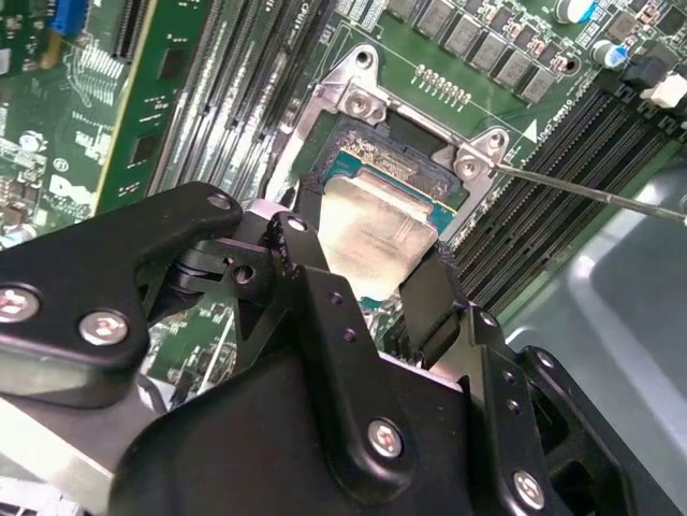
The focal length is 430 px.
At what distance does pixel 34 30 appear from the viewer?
0.390ft

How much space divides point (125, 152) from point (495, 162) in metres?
0.126

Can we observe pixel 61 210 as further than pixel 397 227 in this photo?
Yes

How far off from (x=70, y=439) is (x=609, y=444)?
100mm

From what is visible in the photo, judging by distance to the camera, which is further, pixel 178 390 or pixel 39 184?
pixel 178 390

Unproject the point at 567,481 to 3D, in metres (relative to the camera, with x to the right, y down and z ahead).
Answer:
(0.049, 0.048, 0.091)

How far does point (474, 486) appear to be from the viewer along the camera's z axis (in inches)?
2.71

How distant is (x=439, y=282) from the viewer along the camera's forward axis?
0.451ft

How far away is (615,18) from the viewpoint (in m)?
0.132

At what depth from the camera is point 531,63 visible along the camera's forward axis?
0.455 feet

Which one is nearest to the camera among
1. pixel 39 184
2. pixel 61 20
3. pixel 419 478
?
pixel 419 478

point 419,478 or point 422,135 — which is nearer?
point 419,478

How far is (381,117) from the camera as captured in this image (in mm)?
148

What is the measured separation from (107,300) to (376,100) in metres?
0.110

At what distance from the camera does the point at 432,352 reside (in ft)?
0.406

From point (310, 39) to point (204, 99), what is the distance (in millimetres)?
41

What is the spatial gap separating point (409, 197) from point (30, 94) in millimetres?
136

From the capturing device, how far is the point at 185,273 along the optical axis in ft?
0.316

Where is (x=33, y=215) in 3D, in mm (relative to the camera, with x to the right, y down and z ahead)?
(-126, -17, 173)

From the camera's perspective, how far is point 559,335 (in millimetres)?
174

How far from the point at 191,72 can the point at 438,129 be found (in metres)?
0.086

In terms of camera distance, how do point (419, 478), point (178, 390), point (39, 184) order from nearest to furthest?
point (419, 478) < point (39, 184) < point (178, 390)

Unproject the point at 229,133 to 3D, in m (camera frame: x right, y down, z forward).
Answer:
(-0.040, -0.044, 0.152)
